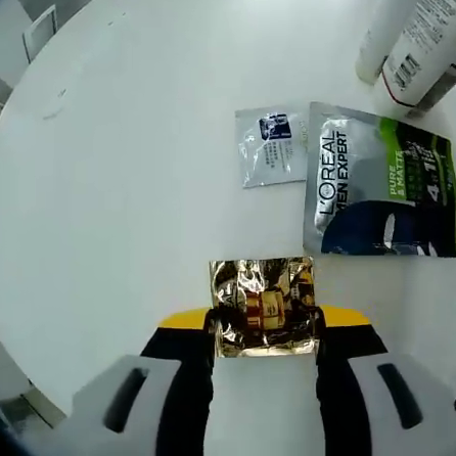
Question: The small white sachet at pixel (272, 147) width?
Answer: 5.1cm

Question: Work out whether the crinkled gold sachet at pixel (264, 313) or the white round table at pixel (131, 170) is the more distant one.
Answer: the white round table

Question: how far is the white round table from the small white sachet at pixel (272, 147) in real life
Answer: 11.5cm

